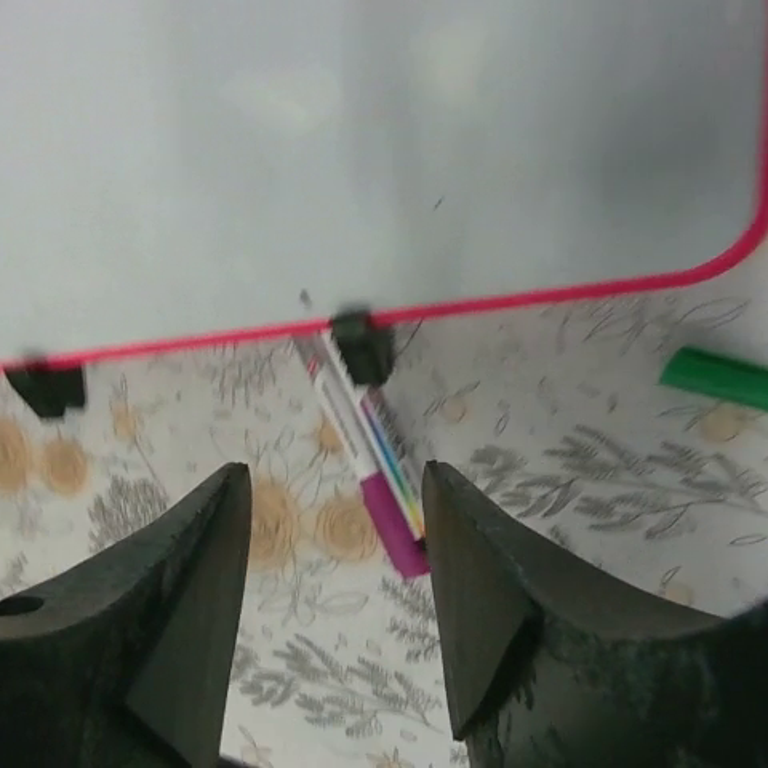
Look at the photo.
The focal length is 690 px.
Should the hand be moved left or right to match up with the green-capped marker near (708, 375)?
The green-capped marker near (708, 375)? right.

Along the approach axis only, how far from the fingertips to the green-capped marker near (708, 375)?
6.2 centimetres from the fingertips.

